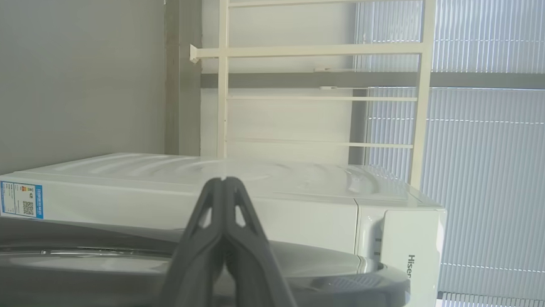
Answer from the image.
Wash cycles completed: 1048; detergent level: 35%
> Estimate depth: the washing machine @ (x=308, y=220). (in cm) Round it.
46
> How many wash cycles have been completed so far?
So far, 1048 wash cycles have been completed.
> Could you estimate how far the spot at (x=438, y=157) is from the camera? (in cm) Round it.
122
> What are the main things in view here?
Washing machine, pale barred rack, gripper fingers, ribbed panels, wall
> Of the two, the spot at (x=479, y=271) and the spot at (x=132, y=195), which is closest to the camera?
spot at (x=132, y=195)
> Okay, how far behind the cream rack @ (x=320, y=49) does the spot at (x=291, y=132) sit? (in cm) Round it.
17
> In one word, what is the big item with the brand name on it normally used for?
Laundry
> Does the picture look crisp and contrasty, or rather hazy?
It looks rather hazy and soft, with washed-out contrast.
